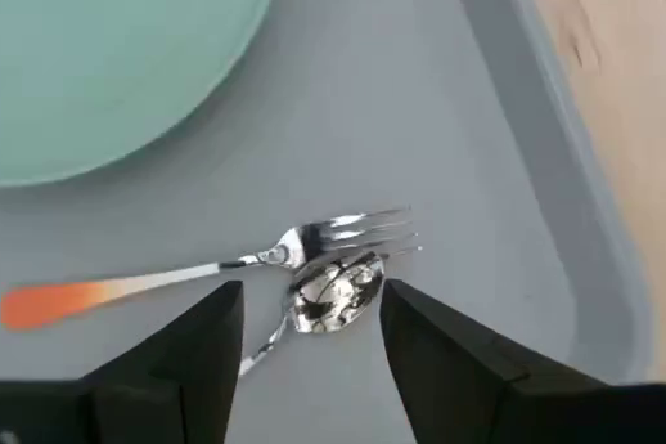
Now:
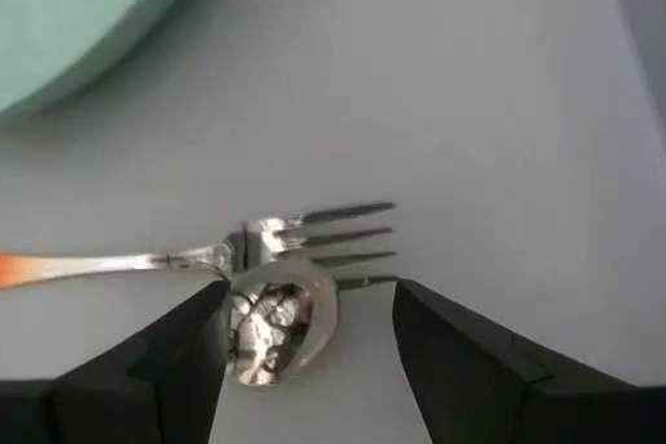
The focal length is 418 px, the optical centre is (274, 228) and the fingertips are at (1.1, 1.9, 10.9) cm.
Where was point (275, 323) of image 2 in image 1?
[357, 282]
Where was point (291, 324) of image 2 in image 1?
[370, 281]
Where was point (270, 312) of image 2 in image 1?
[356, 274]
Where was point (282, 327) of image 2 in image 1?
[361, 284]
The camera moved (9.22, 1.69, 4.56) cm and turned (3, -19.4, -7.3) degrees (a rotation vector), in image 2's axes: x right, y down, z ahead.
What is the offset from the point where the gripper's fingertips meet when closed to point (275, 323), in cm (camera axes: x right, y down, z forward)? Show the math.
Same point in image 1: (357, 282)
Lens distortion: small
Corrected for the turn = (357, 282) rotated by (-3, 19.4, 7.3) degrees = (512, 335)
Parallax in x = 512 - 275 = 237 px
Pixels from centre = 512 - 274 = 238 px
Depth = (focal length × move right - pixels from centre × move ahead) / parallax = (418 × 9.22 - 238 × 4.56) / 237 = (3853.96 - 1085.28) / 237 = 2768.68 / 237 = 11.7 cm
Right of the camera = (x - centre x) × depth / focal length = (275 - 274) × 11.7 / 418 = 0.0 cm
Down from the camera = (y - centre y) × depth / focal length = (323 - 228) × 11.7 / 418 = 2.7 cm
Offset = (right, down, depth) - fingertips = (0.0, 2.7, 11.7) - (1.1, 1.9, 10.9) = (-1.1, 0.8, 0.8) cm
Between the fingers? yes
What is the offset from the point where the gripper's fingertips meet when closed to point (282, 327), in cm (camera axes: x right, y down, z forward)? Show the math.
Same point in image 1: (361, 284)
Lens distortion: small
Corrected for the turn = (361, 284) rotated by (-3, 19.4, 7.3) degrees = (517, 338)
Parallax in x = 517 - 282 = 235 px
Pixels from centre = 517 - 274 = 243 px
Depth = (focal length × move right - pixels from centre × move ahead) / parallax = (418 × 9.22 - 243 × 4.56) / 235 = (3853.96 - 1108.08) / 235 = 2745.88 / 235 = 11.7 cm
Right of the camera = (x - centre x) × depth / focal length = (282 - 274) × 11.7 / 418 = 0.2 cm
Down from the camera = (y - centre y) × depth / focal length = (327 - 228) × 11.7 / 418 = 2.8 cm
Offset = (right, down, depth) - fingertips = (0.2, 2.8, 11.7) - (1.1, 1.9, 10.9) = (-0.9, 0.9, 0.8) cm
Between the fingers? maybe
